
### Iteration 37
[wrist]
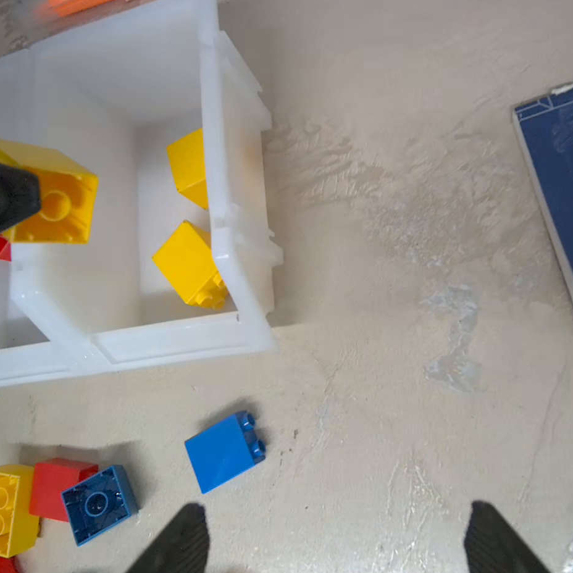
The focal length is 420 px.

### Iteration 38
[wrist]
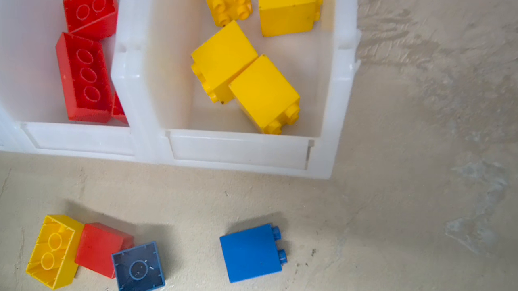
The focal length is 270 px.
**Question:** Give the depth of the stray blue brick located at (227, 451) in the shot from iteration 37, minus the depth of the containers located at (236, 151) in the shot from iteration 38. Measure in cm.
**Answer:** 7.2

